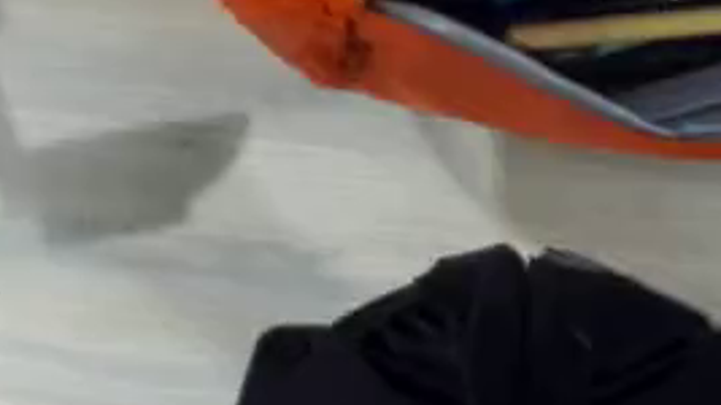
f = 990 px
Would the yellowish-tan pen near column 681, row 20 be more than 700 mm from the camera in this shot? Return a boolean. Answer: False
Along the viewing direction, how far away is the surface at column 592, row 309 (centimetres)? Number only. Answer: 17.4
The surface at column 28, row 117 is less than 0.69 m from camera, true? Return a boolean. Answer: True
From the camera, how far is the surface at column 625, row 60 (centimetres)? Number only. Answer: 35.5
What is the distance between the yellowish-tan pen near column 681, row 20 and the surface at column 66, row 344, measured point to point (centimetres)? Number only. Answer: 30.3
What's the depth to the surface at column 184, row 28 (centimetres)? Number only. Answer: 41.5
